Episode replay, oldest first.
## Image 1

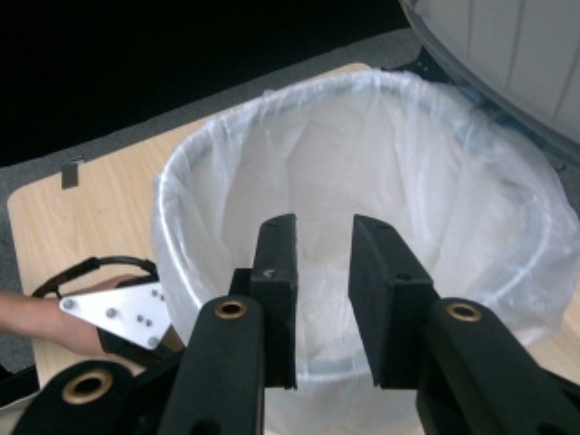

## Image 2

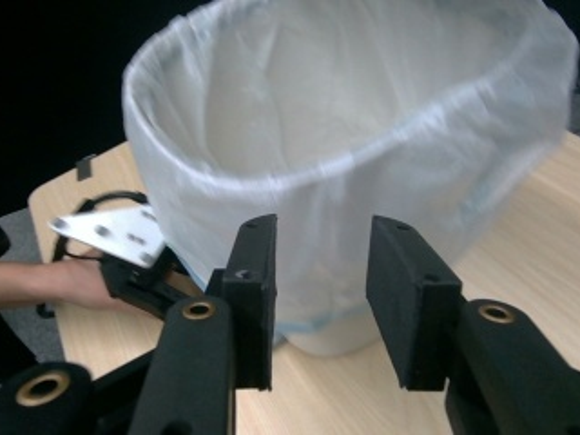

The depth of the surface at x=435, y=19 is twenty-five centimetres.
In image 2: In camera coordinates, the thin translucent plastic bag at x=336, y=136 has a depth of thirty-nine centimetres.
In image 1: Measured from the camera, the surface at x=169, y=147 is fifty-eight centimetres away.
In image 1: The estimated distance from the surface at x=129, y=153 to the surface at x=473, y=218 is forty-eight centimetres.
